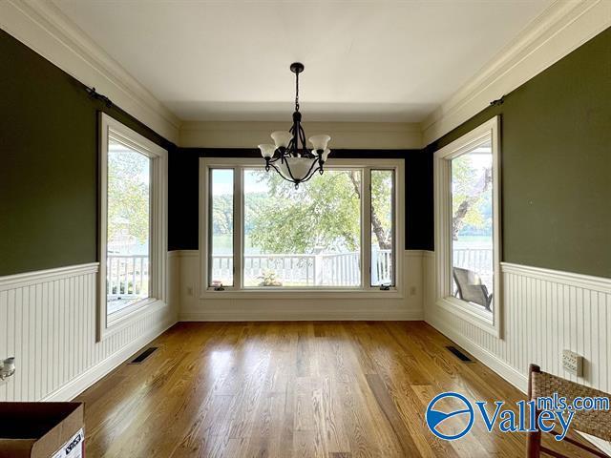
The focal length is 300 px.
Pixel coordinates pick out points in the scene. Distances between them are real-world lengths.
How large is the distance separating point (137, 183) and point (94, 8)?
6.90ft

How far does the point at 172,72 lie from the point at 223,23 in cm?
99

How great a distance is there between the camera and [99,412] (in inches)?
83.8

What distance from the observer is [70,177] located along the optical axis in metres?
2.33

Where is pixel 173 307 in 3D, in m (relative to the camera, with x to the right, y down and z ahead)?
(-1.81, 1.08, 4.13)

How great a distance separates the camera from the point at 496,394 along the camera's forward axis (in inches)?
93.3

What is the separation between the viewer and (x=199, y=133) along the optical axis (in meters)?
4.29

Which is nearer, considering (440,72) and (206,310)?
(440,72)

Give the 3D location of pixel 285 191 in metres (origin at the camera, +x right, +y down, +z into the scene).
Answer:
(-0.29, -0.55, 4.42)

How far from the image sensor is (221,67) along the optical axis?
110 inches

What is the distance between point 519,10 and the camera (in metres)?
2.06

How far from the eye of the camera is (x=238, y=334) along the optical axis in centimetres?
371

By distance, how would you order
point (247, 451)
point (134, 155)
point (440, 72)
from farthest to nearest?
1. point (134, 155)
2. point (440, 72)
3. point (247, 451)

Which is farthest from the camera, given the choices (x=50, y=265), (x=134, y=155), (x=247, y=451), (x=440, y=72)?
(x=134, y=155)

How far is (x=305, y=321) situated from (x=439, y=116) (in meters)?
3.22

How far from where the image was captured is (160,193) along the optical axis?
3875 mm

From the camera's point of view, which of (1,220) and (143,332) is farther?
(143,332)

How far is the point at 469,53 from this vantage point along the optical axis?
2582mm

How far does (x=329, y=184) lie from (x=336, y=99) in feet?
4.22

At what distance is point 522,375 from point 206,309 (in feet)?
12.0

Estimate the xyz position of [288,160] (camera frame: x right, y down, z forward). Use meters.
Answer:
(-0.14, -0.57, 2.51)

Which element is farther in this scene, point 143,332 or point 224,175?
point 224,175

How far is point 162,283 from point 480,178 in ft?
13.1
